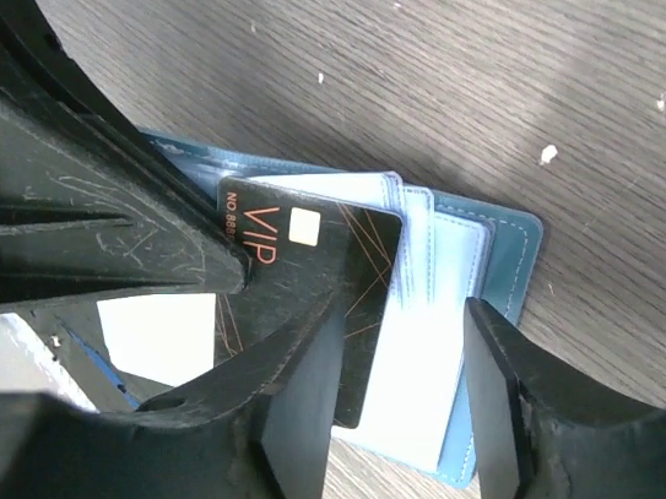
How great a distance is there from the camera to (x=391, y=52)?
15.6cm

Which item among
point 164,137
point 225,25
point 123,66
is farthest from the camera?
point 123,66

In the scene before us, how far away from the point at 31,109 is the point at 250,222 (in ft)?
0.193

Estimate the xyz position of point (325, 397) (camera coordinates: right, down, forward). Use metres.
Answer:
(-0.001, 0.034, 0.122)

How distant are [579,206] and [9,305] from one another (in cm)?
15.6

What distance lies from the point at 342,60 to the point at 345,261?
0.212 ft

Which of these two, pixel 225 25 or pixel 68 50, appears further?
pixel 68 50

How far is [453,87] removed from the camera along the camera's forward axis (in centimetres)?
14.6

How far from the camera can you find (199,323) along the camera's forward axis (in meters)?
0.185

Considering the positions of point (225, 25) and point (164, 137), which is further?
point (225, 25)

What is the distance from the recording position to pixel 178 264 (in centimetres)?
16.1

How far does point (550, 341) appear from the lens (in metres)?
0.147

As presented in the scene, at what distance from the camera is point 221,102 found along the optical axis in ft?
0.698

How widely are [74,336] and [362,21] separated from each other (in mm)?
296

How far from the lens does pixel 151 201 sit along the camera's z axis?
15.1 cm

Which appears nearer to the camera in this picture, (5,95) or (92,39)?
(5,95)

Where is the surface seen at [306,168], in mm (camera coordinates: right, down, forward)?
(-7, -24, 159)

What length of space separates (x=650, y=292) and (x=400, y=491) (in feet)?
0.430

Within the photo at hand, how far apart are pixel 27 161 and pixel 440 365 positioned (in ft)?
0.416

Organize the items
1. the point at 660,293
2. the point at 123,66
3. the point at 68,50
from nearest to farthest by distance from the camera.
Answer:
1. the point at 660,293
2. the point at 123,66
3. the point at 68,50

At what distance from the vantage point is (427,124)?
15.4 cm

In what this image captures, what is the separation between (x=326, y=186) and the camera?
15.1cm

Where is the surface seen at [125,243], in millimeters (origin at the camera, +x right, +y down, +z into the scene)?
(-57, -2, 158)
